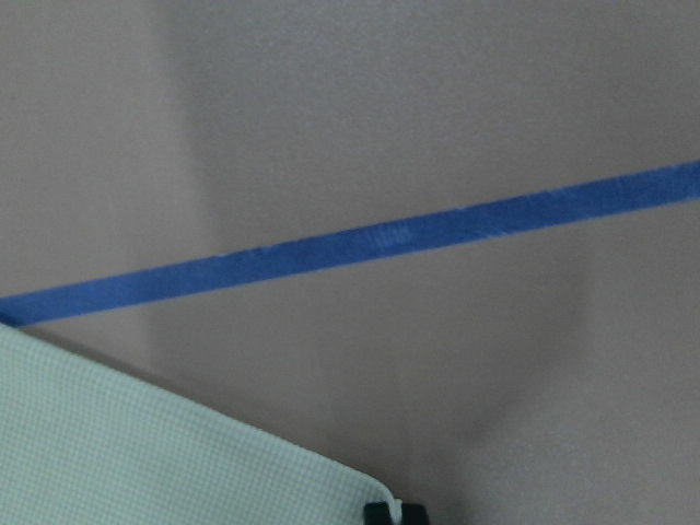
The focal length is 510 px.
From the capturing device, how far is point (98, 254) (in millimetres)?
154

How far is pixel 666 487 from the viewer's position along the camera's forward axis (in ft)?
0.493

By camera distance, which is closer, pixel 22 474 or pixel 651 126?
pixel 651 126

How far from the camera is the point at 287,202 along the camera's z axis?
14.6 cm

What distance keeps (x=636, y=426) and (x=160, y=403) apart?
14.4 cm

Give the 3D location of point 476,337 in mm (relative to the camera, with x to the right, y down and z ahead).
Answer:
(37, 22, 148)

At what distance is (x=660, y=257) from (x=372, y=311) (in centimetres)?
8.1

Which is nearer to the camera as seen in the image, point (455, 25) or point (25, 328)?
point (455, 25)

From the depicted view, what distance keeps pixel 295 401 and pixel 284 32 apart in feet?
0.353

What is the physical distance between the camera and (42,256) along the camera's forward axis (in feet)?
0.509

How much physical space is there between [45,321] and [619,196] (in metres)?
0.175

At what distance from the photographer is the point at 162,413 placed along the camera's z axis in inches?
6.24

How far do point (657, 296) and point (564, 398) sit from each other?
3.9 cm

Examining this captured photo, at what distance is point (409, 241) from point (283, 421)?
68 mm

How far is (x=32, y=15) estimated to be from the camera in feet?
0.472

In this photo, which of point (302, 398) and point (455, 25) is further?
point (302, 398)

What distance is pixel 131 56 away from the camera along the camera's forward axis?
0.470ft

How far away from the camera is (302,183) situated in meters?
0.145

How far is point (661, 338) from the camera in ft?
0.471

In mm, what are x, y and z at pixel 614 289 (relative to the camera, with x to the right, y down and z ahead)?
(74, 8, 142)

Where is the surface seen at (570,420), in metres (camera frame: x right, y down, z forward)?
(0.065, 0.047, 0.150)
